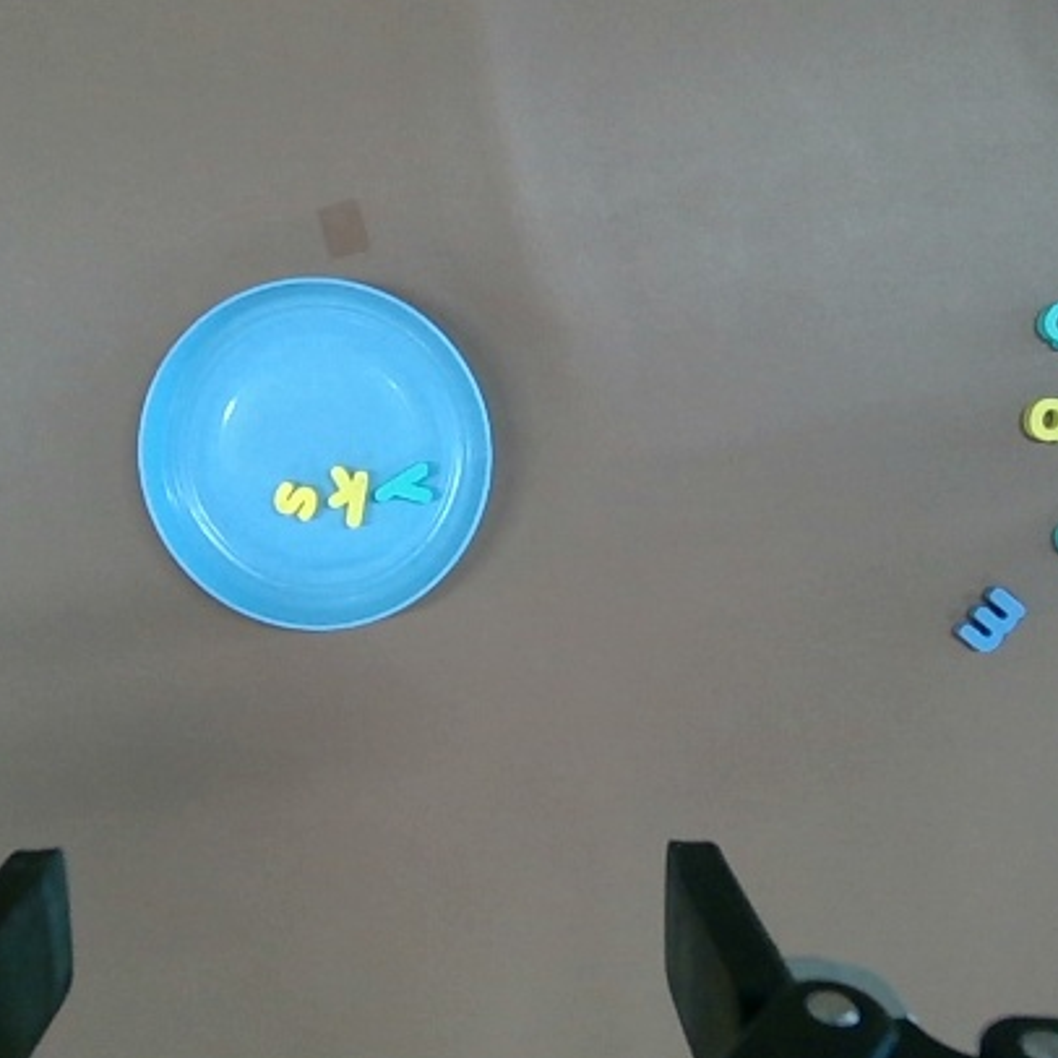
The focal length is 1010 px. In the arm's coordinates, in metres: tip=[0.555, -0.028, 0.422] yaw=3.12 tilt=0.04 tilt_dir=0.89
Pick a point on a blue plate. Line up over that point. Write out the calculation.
Blue plate: pixel (277, 381)
Spot straight below the gripper: (437, 502)
Offset right in the image ~ -0.091 m
Offset up in the image ~ 0.072 m
Image right, in the arm's axes = (cos(yaw), sin(yaw)) = (cos(3.12), sin(3.12)) = (-1.000, 0.022)
Image up, in the arm's axes = (-sin(yaw), cos(yaw)) = (-0.022, -1.000)
Move = offset right * image right + offset up * image up = -0.091 * (-1.000, 0.022) + 0.072 * (-0.022, -1.000) = (0.089, -0.074) m
New position = tip + move = (0.555, -0.028) + (0.089, -0.074) = (0.644, -0.102) m
Distance to move = sqrt(0.089**2 + (-0.074)**2) = 0.116 m
Already lined up (within 0.02 m)? 0.116 >= 0.02, so no
